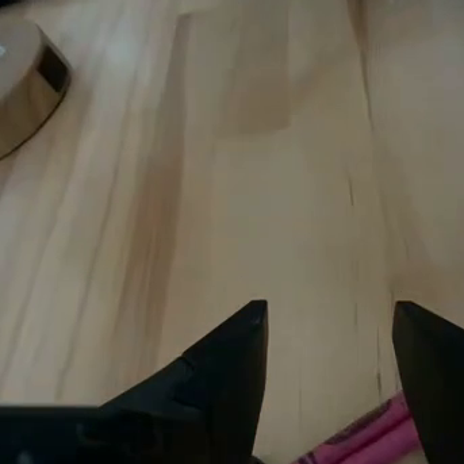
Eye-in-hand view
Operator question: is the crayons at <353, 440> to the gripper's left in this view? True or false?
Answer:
False
